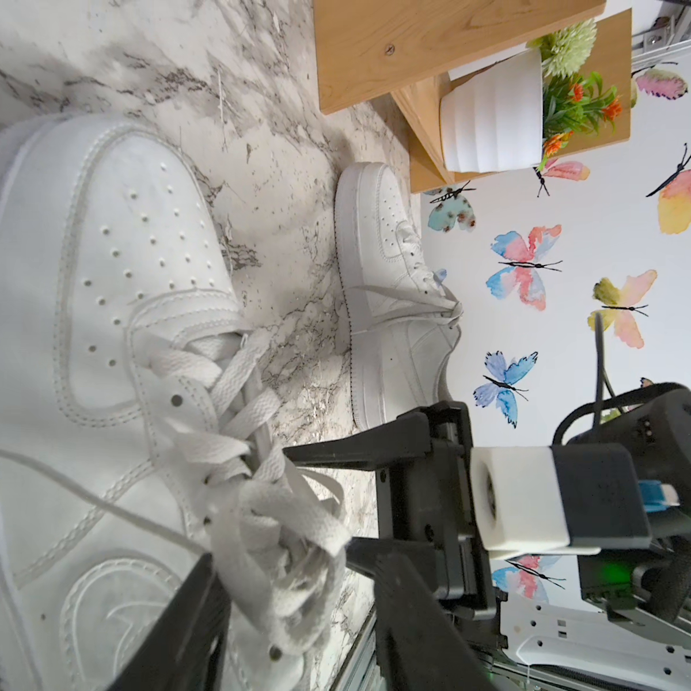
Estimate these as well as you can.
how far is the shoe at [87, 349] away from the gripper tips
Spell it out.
eighty-five millimetres
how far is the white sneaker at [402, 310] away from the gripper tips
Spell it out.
three hundred twenty-two millimetres
